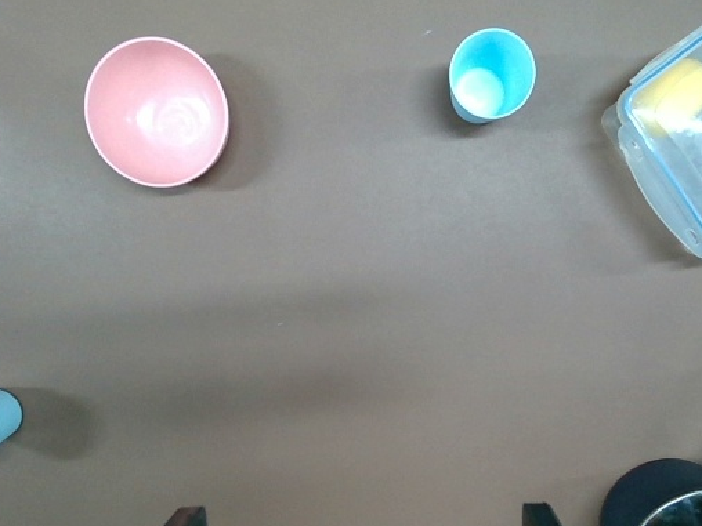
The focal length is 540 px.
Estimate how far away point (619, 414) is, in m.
0.607
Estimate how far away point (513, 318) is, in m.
0.584
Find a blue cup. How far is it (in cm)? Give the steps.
Position in the image: (492, 72)
Edges: (492, 28), (492, 120)
Size in pixels = 120 - 28 = 92 px
Real size ≈ 8.8 cm
Distance from the camera = focal length · real size / size in pixels = 540 · 8.8 / 92 = 51.7 cm
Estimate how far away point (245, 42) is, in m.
0.529
